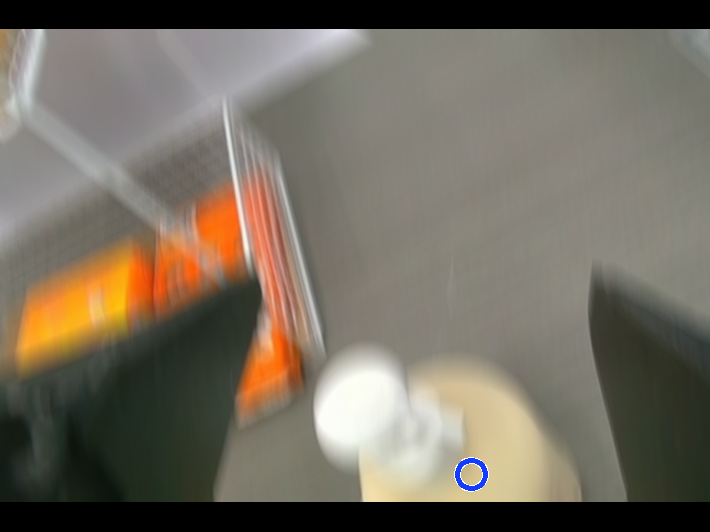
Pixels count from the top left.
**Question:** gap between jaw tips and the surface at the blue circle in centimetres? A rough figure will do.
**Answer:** 10

